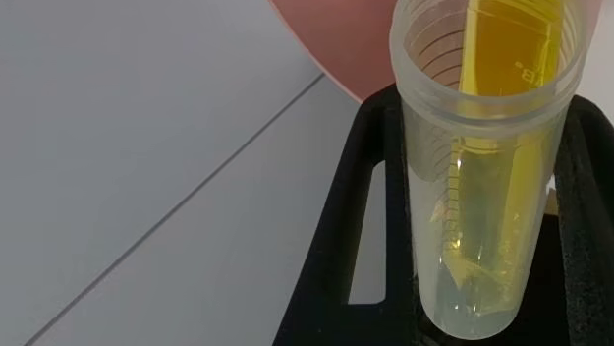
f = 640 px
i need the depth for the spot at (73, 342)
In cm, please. Somewhere near 41.4cm.
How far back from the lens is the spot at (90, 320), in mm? The depth is 416mm.
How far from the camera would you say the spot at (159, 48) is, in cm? The depth is 34.7cm.
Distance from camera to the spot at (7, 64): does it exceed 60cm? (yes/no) no
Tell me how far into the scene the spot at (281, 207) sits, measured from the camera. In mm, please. The spot at (281, 207) sits about 510mm away.
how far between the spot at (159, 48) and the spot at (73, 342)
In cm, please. Roughly 18.8cm.
